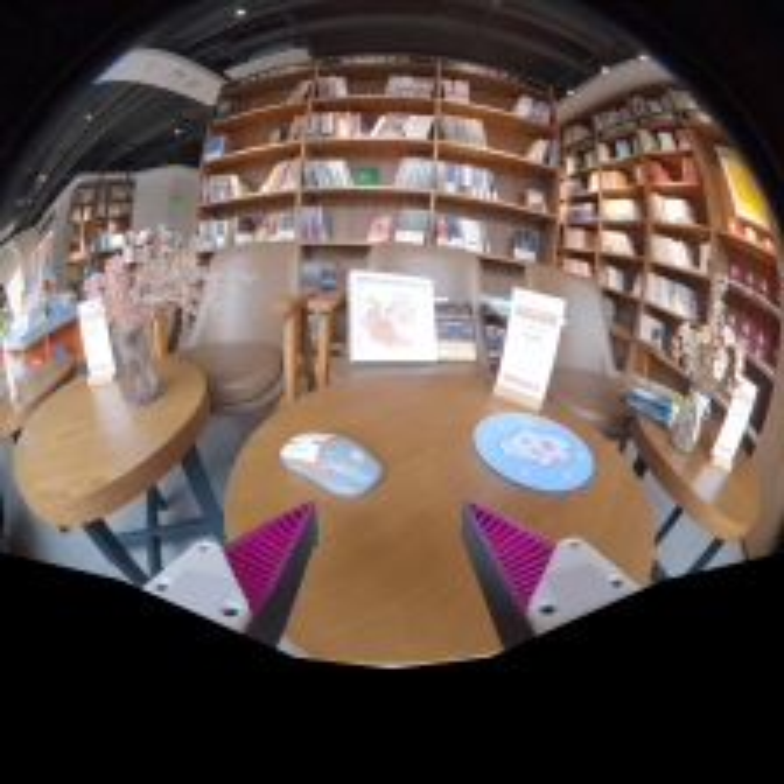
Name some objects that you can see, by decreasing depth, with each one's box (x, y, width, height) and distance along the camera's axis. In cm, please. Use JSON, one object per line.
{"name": "book", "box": [368, 214, 24, 28], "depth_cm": 192.9}
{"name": "book", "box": [514, 231, 22, 31], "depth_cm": 182.9}
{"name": "book", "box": [354, 168, 24, 18], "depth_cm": 172.4}
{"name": "brown leather chair", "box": [175, 242, 143, 171], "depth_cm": 109.7}
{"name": "brown leather chair", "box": [332, 242, 162, 140], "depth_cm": 109.0}
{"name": "book", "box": [434, 298, 42, 62], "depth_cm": 104.7}
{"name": "brown leather chair", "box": [525, 262, 109, 179], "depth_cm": 100.3}
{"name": "white picture frame", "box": [346, 270, 92, 94], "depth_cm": 95.8}
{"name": "white sign card", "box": [494, 287, 73, 123], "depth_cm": 55.9}
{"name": "round blue mouse pad", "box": [472, 413, 123, 81], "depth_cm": 42.7}
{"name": "computer mouse", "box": [280, 434, 102, 63], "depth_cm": 33.7}

